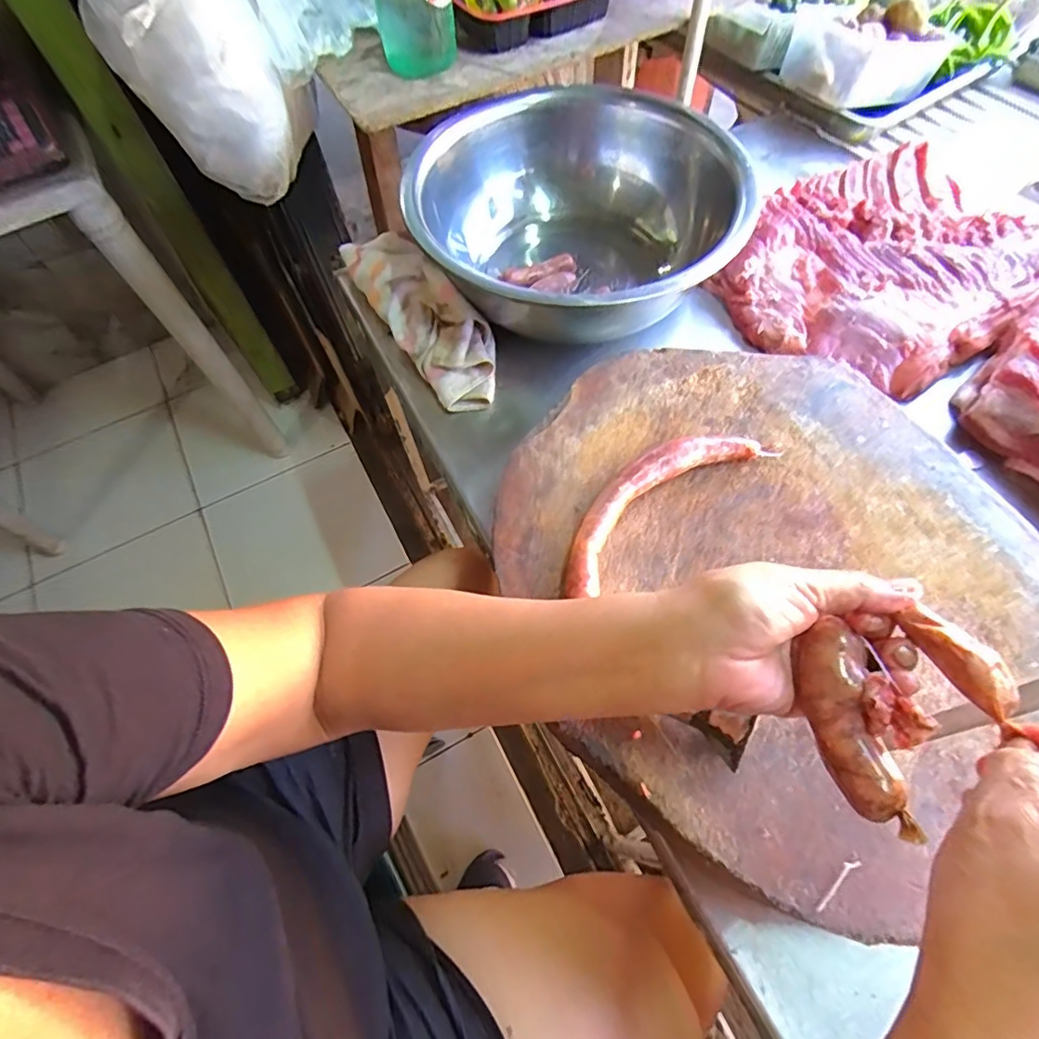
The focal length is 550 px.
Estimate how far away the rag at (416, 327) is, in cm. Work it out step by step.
Opposite edges: (372, 239), (492, 402)
Actual size ≈ 23.6 cm
Size in pixels = √((492 - 372)² + (402 - 239)²) = 202 px
Depth = focal length · actual size / size in pixels = 550 · 23.6 / 202 = 64.3 cm
